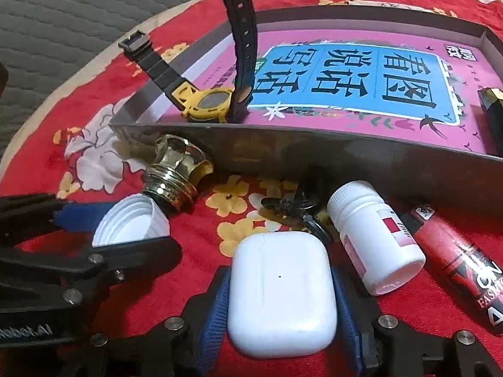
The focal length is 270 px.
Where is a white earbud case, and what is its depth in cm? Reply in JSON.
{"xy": [282, 292], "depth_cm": 9.8}
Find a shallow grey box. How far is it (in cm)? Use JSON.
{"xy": [374, 163], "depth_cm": 11.0}
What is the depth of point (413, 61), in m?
0.185
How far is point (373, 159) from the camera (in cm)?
10.8
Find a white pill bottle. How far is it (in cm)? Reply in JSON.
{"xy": [374, 236], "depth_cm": 9.4}
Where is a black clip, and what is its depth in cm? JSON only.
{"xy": [293, 206], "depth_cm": 13.1}
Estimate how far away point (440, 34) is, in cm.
20.6
